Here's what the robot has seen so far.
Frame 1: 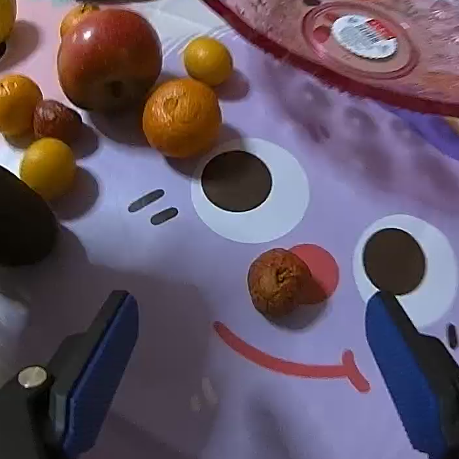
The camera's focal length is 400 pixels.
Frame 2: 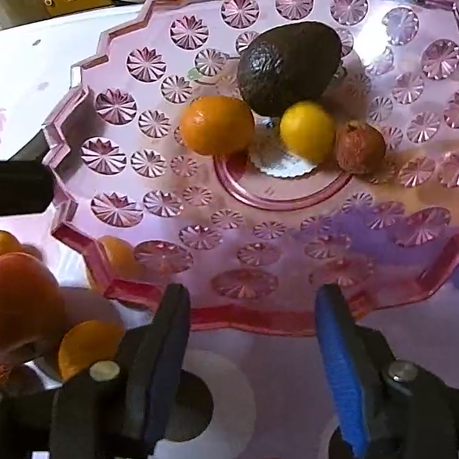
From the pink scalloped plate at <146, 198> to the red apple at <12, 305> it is 3.8 inches.
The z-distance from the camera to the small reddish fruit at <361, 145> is 8.6 inches.
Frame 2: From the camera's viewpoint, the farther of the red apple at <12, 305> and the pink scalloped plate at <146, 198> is the pink scalloped plate.
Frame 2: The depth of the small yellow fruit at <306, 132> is 9.0 inches.
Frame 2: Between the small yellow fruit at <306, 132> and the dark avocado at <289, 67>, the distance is 1.7 inches.
